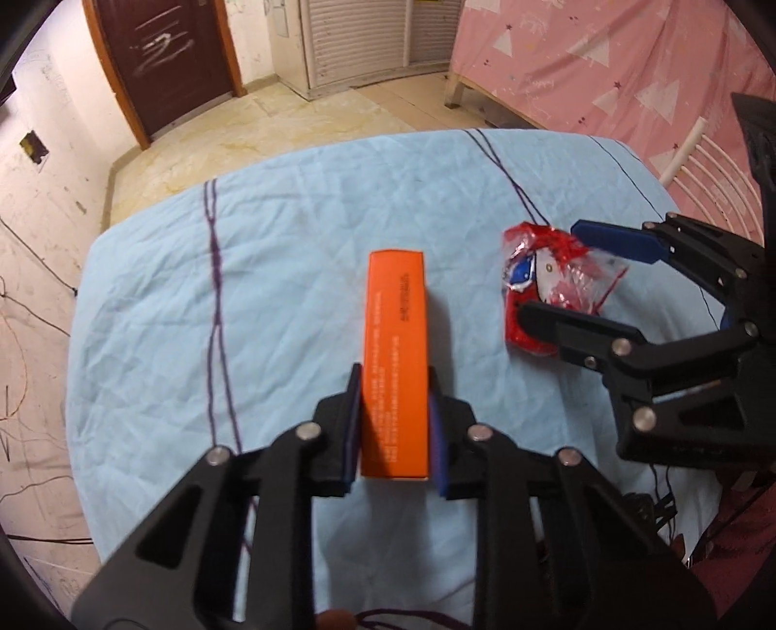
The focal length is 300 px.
The true width of the orange box is 2.3 centimetres.
From the lens, the orange box is about 9.5 centimetres away.
The blue cloth has a depth from the camera of 16.1 centimetres.
